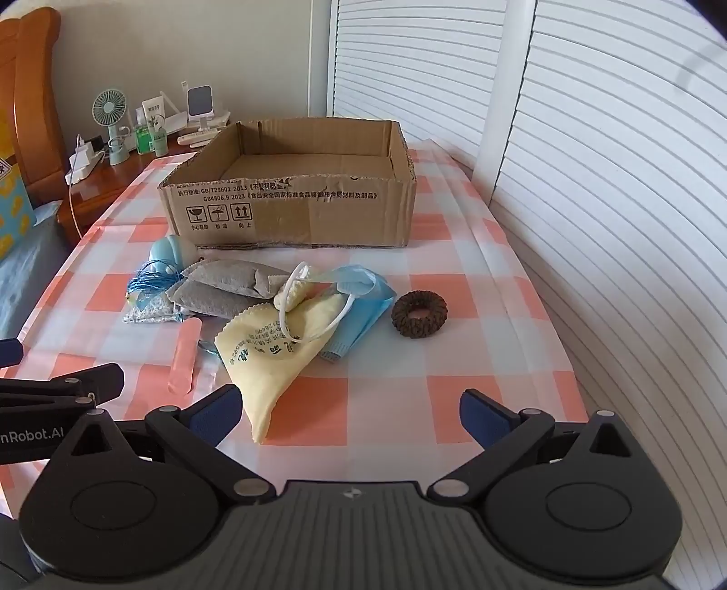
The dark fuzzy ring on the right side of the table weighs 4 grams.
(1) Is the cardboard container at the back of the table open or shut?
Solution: The cardboard container is open at the top.
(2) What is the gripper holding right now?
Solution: Nothing, it's empty
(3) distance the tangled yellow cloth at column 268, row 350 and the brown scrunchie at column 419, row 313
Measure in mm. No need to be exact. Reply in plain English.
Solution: About 125 millimetres, straight-line.
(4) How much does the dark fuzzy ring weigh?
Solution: 4 grams
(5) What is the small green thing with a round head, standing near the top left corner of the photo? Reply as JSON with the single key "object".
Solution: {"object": "small fan"}
